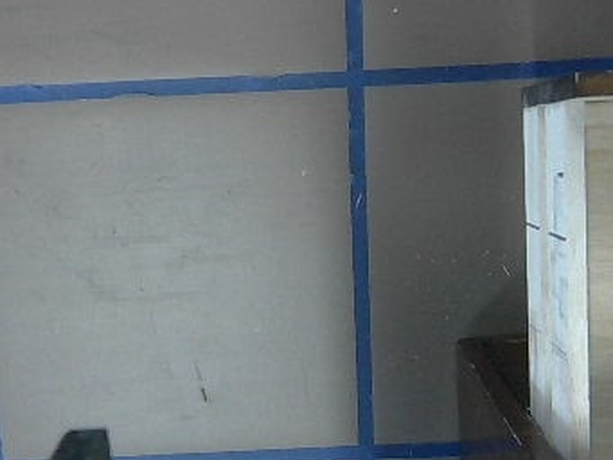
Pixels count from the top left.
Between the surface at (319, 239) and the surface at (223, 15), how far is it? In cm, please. about 14.4 cm
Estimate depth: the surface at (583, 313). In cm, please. about 34.3 cm
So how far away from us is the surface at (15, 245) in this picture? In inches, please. about 20.0 in
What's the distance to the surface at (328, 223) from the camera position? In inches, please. about 20.0 in
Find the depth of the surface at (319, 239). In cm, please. about 51.0 cm
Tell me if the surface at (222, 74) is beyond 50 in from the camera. no
